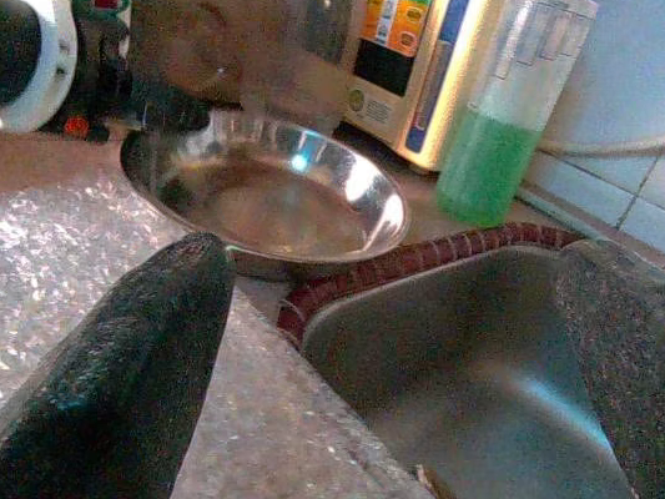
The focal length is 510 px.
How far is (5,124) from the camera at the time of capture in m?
0.234

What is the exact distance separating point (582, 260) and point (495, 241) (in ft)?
1.008

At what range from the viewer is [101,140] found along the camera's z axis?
11.21 inches

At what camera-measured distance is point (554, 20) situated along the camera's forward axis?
317mm

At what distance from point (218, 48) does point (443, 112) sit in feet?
0.659

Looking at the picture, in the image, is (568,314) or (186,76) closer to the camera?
(568,314)

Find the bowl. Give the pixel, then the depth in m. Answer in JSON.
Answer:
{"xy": [270, 198], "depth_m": 0.333}

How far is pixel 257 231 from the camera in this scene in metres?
0.302

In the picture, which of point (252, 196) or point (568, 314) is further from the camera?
point (252, 196)

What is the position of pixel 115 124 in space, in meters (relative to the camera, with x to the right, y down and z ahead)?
(-0.120, -0.069, 0.278)

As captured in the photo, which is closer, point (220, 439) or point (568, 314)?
point (568, 314)

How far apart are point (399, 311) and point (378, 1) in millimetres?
269

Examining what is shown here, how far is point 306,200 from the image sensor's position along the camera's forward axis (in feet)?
1.101

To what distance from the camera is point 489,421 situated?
41.4 centimetres

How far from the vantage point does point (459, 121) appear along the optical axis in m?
0.380

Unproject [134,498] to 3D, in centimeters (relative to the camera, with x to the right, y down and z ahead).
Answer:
(-2.5, 3.2, 6.6)

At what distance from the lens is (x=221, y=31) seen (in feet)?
1.385

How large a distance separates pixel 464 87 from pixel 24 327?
32.5 centimetres
